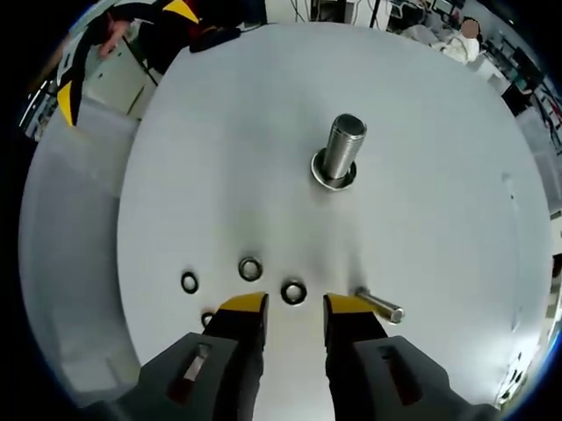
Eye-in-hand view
Point (270, 330) has a depth from the camera of 4.9 inches.
The camera is separated from point (414, 329) by 4.5 inches.
From the viewpoint of this photo, point (251, 203) is 5.9 inches away.
